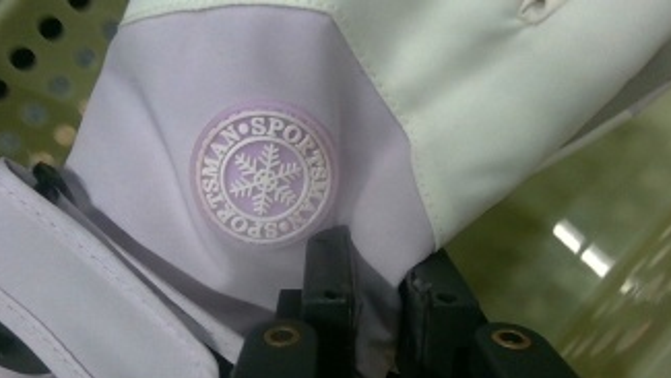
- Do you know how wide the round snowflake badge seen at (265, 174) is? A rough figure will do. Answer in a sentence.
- A gripper closing on the round snowflake badge seen at (265, 174) needs an opening of about 3cm.
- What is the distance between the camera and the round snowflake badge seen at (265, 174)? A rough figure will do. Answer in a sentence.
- Measured from the camera, the round snowflake badge seen at (265, 174) is 9cm away.
